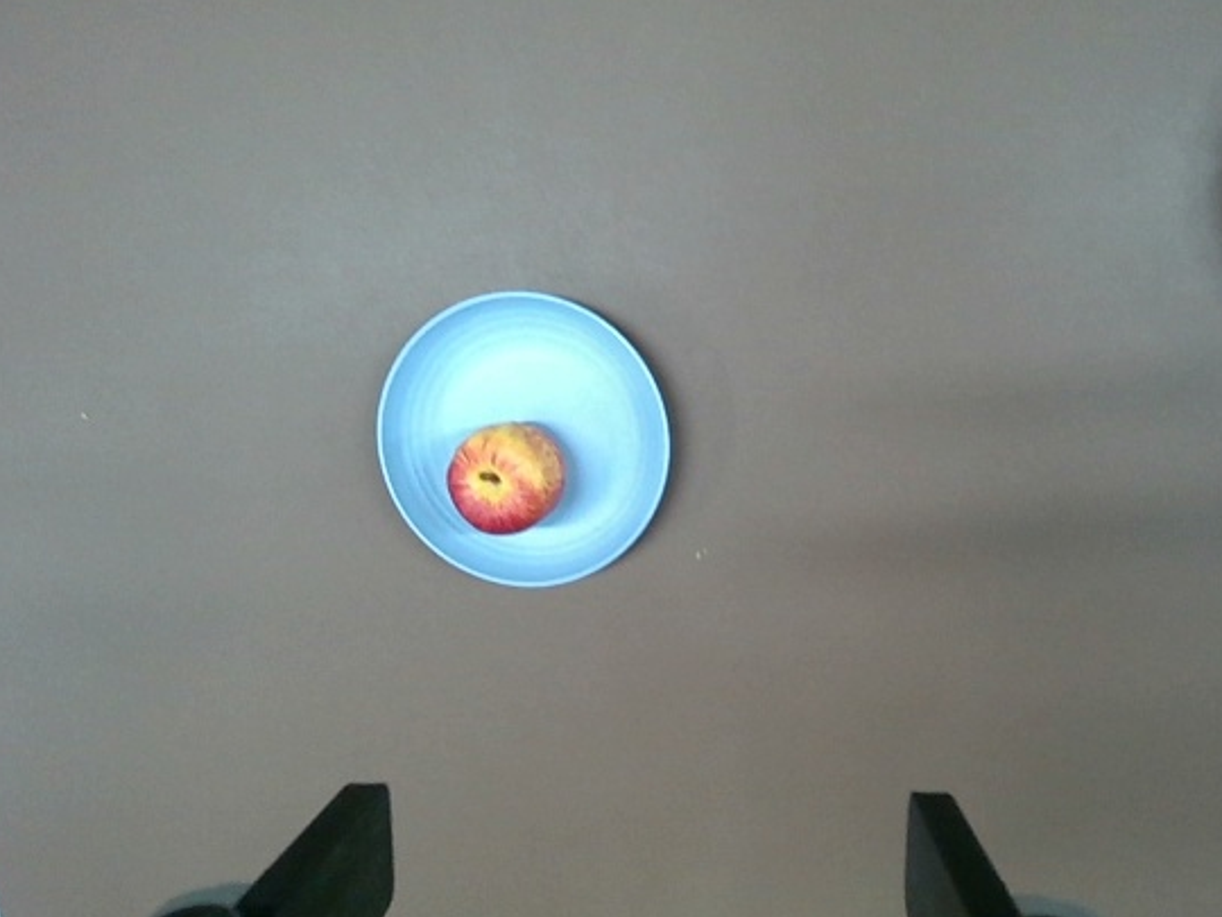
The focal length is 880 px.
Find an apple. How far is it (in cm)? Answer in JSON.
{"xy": [505, 472], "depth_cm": 55.7}
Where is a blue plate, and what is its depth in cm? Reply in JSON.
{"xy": [496, 358], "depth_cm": 60.1}
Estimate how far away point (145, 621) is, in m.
0.665
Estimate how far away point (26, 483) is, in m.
0.646
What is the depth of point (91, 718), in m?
0.687
